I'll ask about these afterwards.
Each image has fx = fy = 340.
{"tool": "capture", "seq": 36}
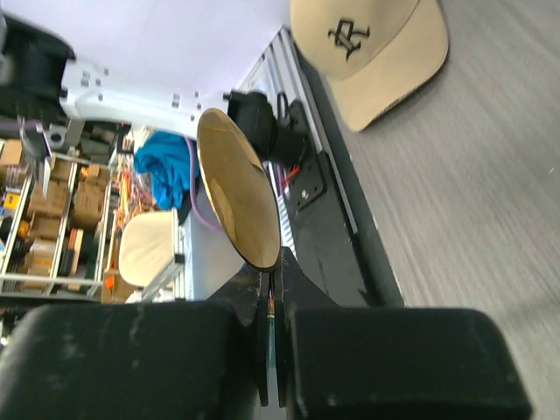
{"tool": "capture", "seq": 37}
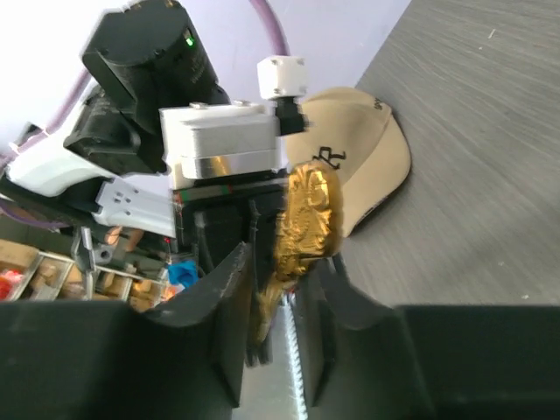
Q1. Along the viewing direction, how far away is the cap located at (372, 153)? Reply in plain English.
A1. Approximately 49cm.

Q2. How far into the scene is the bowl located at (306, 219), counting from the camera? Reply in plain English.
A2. 11cm from the camera.

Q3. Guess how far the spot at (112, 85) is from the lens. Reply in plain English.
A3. 22cm or so.

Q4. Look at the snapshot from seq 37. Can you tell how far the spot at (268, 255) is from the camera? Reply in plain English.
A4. Roughly 21cm.

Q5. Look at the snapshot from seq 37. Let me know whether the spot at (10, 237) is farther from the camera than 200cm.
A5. yes

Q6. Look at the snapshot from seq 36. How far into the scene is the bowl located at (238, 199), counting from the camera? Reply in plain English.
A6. That's 12cm.

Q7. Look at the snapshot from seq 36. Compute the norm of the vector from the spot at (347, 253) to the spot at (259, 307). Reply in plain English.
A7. I get 37cm.

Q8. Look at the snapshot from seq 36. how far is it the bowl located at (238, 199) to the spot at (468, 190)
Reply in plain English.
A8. They're about 29cm apart.

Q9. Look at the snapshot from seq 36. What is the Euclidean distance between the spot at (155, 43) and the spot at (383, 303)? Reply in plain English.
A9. Looks like 64cm.

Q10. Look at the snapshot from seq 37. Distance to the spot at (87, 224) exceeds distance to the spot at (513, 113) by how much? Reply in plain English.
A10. Depth difference is 14cm.

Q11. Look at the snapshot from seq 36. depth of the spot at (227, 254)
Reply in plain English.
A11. Close to 70cm.

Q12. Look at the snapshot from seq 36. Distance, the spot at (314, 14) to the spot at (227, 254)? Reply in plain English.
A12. 46cm or so.

